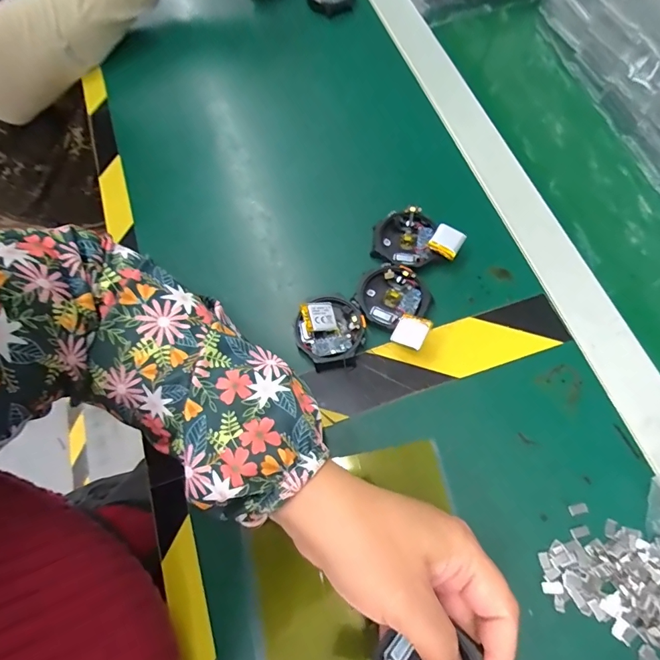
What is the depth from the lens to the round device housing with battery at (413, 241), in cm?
31.6
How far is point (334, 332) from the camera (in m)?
0.284
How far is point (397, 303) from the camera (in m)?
0.285
